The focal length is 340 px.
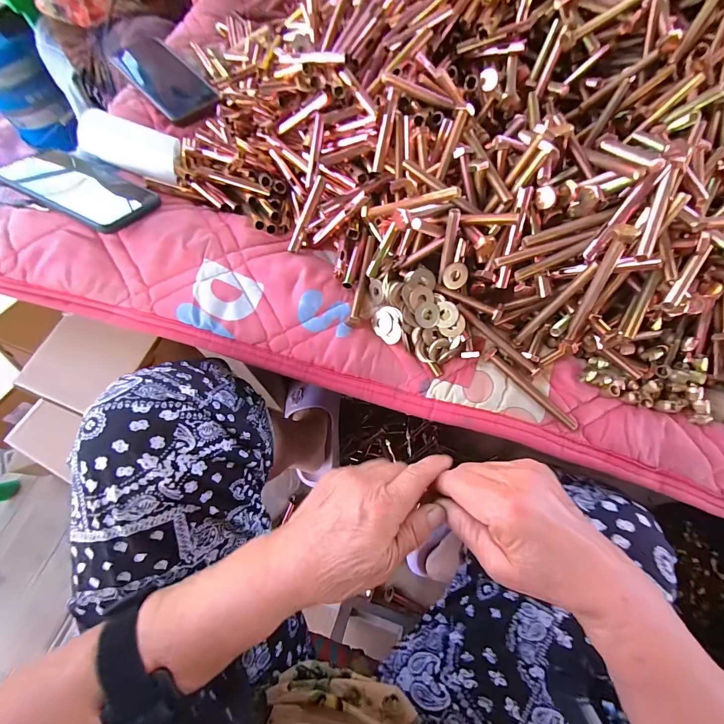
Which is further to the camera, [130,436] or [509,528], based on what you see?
[130,436]

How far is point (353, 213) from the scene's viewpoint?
1.178 feet

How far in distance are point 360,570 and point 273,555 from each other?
0.06 metres

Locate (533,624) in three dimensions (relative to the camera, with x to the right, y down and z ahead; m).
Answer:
(0.144, 0.219, 0.286)

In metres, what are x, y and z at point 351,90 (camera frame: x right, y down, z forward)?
(-0.011, -0.295, 0.371)

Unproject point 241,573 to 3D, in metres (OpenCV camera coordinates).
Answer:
(-0.074, 0.130, 0.210)

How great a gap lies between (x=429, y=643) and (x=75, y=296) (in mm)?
499

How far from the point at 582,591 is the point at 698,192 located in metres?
0.32

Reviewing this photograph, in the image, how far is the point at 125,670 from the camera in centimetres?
18.8

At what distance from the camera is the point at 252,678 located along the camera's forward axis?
0.28 metres

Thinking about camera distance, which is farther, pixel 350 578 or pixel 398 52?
pixel 398 52

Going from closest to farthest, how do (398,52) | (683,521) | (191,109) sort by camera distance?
(398,52)
(191,109)
(683,521)

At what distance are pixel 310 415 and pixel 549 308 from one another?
418 mm

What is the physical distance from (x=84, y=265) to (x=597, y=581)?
1.605ft

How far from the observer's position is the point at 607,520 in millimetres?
294

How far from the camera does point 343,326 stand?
34.6 centimetres

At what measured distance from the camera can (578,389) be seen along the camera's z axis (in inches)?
13.04

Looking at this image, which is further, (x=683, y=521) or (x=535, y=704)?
(x=683, y=521)

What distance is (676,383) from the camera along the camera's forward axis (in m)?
0.32

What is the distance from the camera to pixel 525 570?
0.639 feet

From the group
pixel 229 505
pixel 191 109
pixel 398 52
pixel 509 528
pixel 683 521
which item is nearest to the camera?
pixel 509 528

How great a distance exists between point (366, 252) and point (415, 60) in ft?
0.65

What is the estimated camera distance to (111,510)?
0.24 meters
